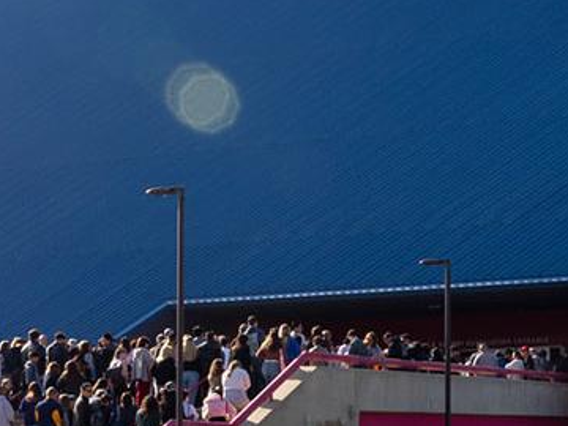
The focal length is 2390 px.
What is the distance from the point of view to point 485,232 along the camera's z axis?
39725 mm

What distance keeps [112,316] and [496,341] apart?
689cm

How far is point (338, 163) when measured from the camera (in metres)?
43.8

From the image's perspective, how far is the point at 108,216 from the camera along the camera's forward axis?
4581 centimetres

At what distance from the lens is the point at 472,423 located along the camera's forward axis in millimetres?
37123

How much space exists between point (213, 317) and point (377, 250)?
195 inches

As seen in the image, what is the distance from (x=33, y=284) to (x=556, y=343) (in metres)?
9.96

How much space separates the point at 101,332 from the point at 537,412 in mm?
8231

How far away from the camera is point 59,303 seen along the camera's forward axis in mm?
43803

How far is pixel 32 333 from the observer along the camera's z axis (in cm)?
3493

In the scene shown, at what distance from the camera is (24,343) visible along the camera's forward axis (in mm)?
35968

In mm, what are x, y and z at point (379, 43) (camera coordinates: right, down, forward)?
(1856, -3284, 46213)

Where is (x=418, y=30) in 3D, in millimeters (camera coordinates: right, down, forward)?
(2596, -3497, 45772)

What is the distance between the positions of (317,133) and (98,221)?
4.58 meters

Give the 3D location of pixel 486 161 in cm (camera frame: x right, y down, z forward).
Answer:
(355, -90, 4160)

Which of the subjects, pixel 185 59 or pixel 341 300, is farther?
pixel 185 59

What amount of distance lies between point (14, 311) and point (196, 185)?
426 centimetres

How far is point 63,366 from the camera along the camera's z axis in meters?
33.6

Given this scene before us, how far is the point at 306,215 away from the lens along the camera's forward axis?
4284 centimetres
